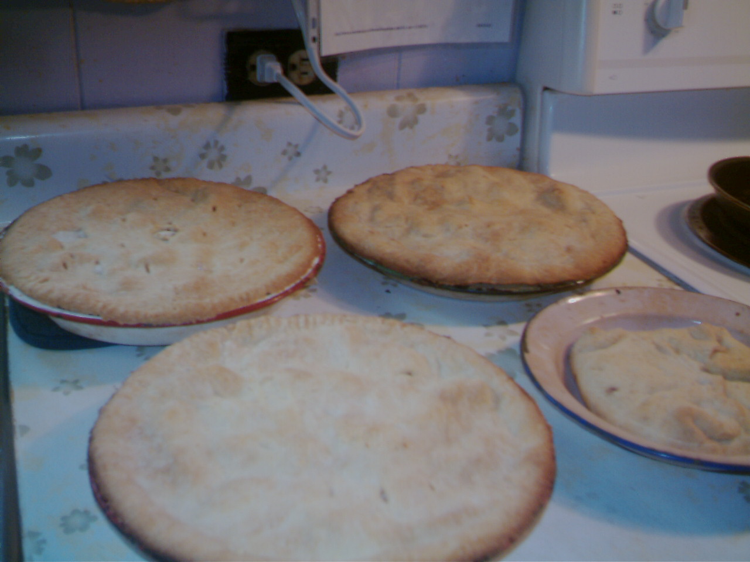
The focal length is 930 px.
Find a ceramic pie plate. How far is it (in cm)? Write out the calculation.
Pixel: (466, 290)
Opposite edges: (333, 238), (592, 281)
Span in the image = √((592 − 333)² + (281 − 238)²) = 263 px
True span ≈ 21.3 cm
Distance = focal length × true span / span in the image = 930 × 21.3 / 263 = 75.3 cm
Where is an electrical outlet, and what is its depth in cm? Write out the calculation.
Pixel: (283, 53)
Opposite edges: (224, 61), (337, 68)
Span in the image = √((337 − 224)² + (68 − 61)²) = 113 px
True span ≈ 10.9 cm
Distance = focal length × true span / span in the image = 930 × 10.9 / 113 = 89.7 cm
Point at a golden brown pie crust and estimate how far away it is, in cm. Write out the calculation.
Pixel: (479, 228)
Opposite edges: (329, 214), (626, 239)
Span in the image = √((626 − 329)² + (239 − 214)²) = 298 px
True span ≈ 26.5 cm
Distance = focal length × true span / span in the image = 930 × 26.5 / 298 = 82.7 cm
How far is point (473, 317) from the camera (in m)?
0.776
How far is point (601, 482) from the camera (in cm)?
63.1
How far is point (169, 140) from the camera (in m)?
0.876
